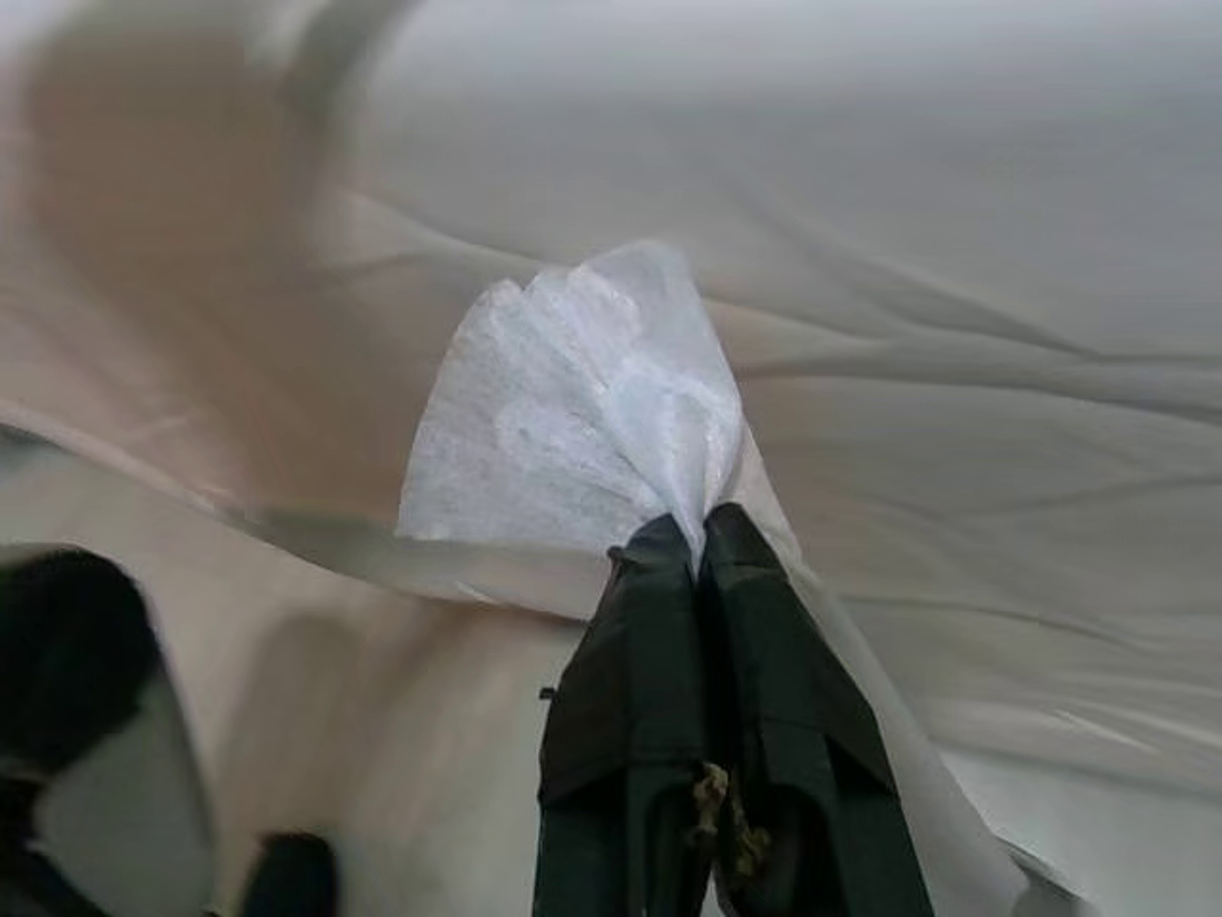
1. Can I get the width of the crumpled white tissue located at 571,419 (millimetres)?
About 44 millimetres.
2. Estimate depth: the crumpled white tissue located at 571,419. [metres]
About 0.117 metres.
